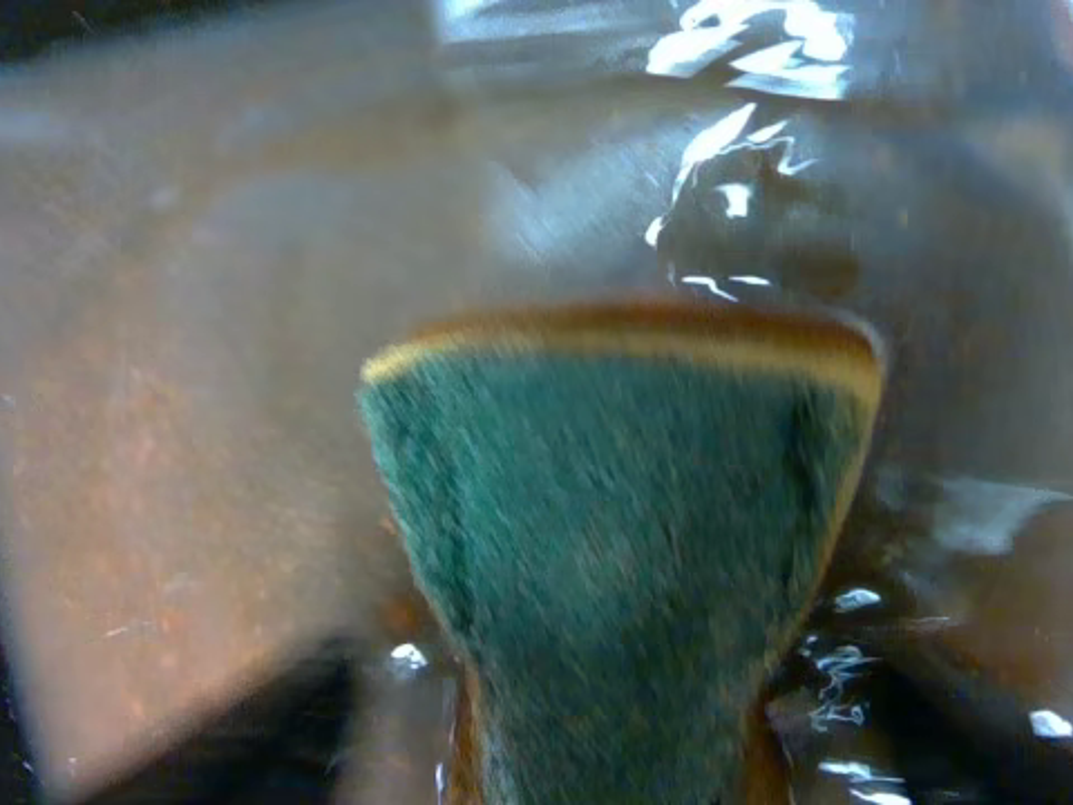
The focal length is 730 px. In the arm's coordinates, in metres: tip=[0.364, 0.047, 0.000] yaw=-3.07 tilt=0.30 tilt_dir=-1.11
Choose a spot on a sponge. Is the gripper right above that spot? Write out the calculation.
Sponge: pixel (622, 562)
Spot straight below the gripper: (614, 663)
Gap right in the image ≈ 0.001 m
Gap up in the image ≈ 0.014 m
Image right, in the arm's axes = (cos(yaw), sin(yaw)) = (cos(-3.07), sin(-3.07)) = (-0.997, -0.072)
Image up, in the arm's axes = (-sin(yaw), cos(yaw)) = (0.072, -0.997)
Move = gap right · image right + gap up · image up = 0.001 · (-0.997, -0.072) + 0.014 · (0.072, -0.997) = (0.000, -0.014) m
New position = tip + move = (0.364, 0.047) + (0.000, -0.014) = (0.364, 0.033) m
Length of the move = √(0.000² + (-0.014)²) = 0.014 m
Lined up (within 0.02 m)? 0.014 < 0.02, so yes
